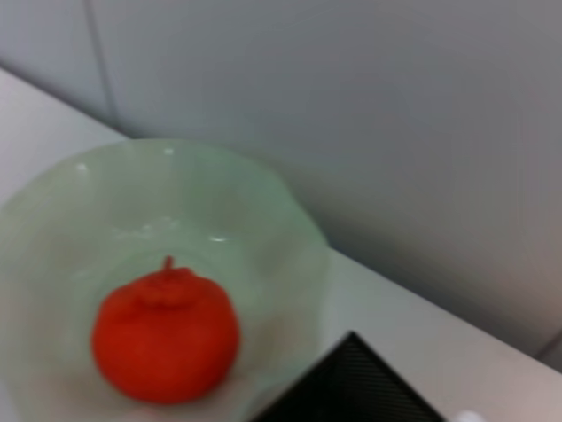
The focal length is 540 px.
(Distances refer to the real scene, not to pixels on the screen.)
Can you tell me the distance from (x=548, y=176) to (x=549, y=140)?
0.95 inches

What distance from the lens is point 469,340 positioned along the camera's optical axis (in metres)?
0.37

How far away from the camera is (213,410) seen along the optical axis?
12.98 inches

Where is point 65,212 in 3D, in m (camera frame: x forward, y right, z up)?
(0.358, -0.142, -0.001)

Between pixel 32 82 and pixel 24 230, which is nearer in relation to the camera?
pixel 24 230

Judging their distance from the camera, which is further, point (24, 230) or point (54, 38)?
point (54, 38)

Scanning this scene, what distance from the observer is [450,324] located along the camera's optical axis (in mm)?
381

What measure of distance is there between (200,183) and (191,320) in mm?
126

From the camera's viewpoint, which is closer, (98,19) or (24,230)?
(24,230)

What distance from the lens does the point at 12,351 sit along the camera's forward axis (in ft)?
0.99

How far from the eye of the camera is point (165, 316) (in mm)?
297

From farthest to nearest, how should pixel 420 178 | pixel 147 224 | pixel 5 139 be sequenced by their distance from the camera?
pixel 5 139 > pixel 147 224 > pixel 420 178

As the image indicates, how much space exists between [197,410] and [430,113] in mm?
224

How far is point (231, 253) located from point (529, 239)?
0.20 metres

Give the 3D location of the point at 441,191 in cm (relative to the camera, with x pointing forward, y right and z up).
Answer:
(34.2, 10.2, 1.2)

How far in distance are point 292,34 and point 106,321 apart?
0.20 meters

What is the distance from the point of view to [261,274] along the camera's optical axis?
38.4 cm

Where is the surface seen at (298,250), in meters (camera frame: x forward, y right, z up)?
(0.367, 0.012, -0.027)

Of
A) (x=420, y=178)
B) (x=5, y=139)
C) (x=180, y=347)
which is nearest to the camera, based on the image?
(x=180, y=347)

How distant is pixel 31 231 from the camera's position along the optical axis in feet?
1.12

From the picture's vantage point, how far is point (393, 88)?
1.006 feet

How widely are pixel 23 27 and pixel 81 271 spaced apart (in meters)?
0.24

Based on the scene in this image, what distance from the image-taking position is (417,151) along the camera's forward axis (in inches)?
12.97
